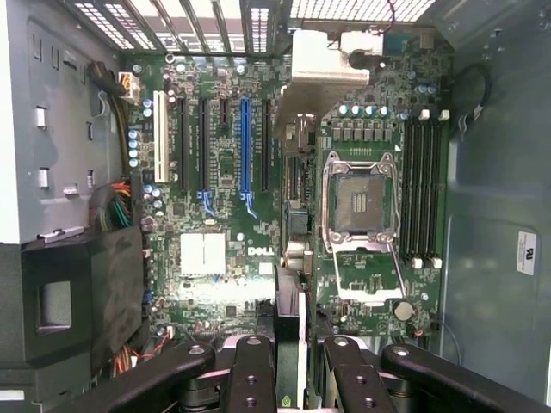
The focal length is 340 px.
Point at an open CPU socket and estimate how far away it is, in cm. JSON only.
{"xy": [357, 202], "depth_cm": 34.6}
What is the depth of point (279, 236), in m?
0.346
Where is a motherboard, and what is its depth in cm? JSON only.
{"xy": [215, 259], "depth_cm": 34.1}
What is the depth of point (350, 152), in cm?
34.3
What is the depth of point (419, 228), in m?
0.351
